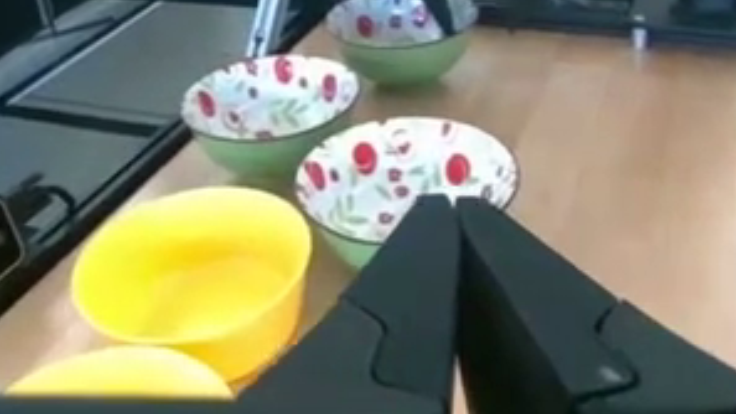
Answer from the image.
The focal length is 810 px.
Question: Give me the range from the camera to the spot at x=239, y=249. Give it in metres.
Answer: Close to 0.468 m.

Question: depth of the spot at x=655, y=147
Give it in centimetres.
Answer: It's roughly 56.0 cm from the lens.

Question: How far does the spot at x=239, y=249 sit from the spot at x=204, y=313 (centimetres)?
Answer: My estimate is 4.1 cm.

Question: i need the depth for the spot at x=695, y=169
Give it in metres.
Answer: Somewhere near 0.534 m.

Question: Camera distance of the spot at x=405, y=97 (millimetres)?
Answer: The spot at x=405, y=97 sits about 632 mm away.

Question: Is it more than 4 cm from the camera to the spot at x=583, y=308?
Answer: yes

